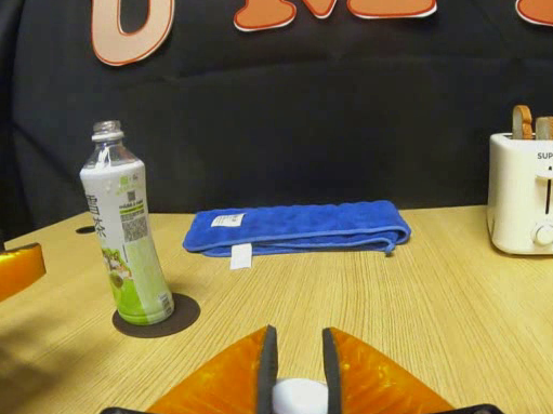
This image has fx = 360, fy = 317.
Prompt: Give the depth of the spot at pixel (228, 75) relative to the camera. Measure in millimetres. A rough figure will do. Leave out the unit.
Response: 651

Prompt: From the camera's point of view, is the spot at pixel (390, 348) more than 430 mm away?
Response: no

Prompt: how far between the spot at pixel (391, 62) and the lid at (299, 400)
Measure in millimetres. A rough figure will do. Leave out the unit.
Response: 615

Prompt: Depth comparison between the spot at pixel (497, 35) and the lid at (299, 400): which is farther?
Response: spot at pixel (497, 35)

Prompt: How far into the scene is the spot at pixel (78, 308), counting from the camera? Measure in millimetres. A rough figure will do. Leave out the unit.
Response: 365

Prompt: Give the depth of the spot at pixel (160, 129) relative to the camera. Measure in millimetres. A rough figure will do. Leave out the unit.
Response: 742

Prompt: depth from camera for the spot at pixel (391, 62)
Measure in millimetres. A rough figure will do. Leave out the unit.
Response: 549

